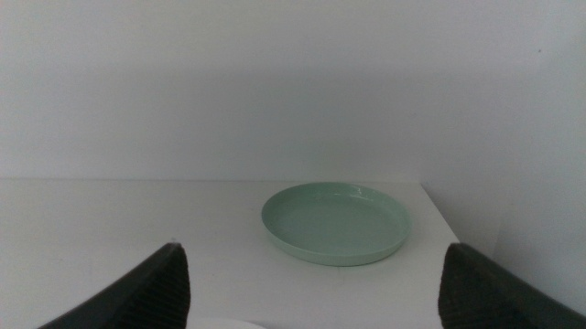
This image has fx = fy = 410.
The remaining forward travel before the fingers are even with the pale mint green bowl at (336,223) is 15.2 in.
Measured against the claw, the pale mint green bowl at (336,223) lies right.
